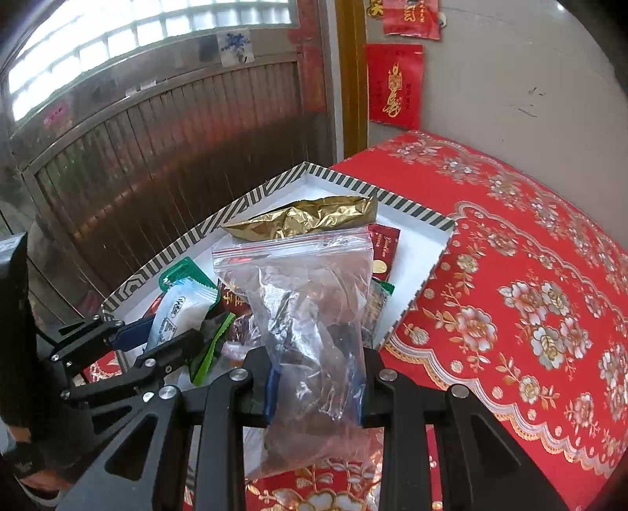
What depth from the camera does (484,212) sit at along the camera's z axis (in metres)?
0.288

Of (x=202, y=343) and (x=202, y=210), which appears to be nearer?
(x=202, y=343)

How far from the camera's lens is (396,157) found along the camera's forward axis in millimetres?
410

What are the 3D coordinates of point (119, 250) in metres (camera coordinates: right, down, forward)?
(-0.375, -0.028, 0.362)

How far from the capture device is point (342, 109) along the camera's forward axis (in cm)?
57.4

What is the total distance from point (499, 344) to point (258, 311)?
211mm

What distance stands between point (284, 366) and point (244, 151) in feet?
1.663

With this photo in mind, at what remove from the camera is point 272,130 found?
1.644ft

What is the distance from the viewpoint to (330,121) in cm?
61.0

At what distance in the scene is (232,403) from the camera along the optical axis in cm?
6.3

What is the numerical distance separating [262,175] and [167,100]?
0.299m

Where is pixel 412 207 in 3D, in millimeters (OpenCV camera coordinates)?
(112, -64, 246)

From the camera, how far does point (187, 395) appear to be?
0.228ft

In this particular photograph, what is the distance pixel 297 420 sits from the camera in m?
0.078

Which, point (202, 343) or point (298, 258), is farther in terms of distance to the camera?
point (202, 343)

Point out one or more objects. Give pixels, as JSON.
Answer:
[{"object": "red flowered tablecloth", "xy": [530, 315]}]

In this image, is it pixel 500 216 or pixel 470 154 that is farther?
pixel 470 154

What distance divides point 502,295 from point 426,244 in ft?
0.347
